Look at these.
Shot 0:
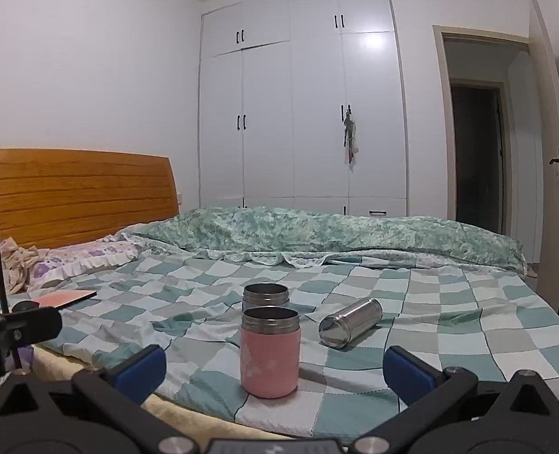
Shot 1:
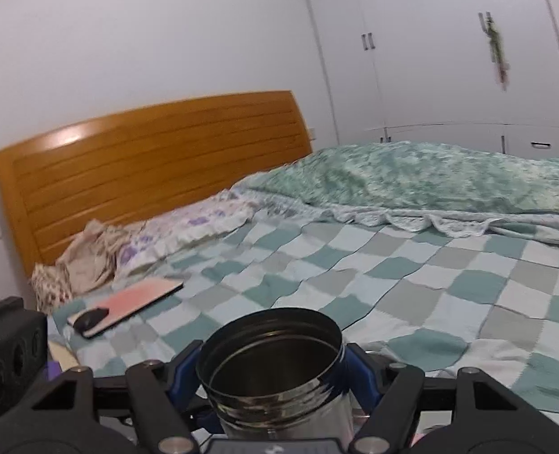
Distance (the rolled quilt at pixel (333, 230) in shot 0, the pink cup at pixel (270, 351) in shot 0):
0.97 m
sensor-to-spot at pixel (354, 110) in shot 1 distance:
2.30 m
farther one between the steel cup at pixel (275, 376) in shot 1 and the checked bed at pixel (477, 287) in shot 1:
the checked bed
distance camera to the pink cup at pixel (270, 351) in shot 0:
0.39 m
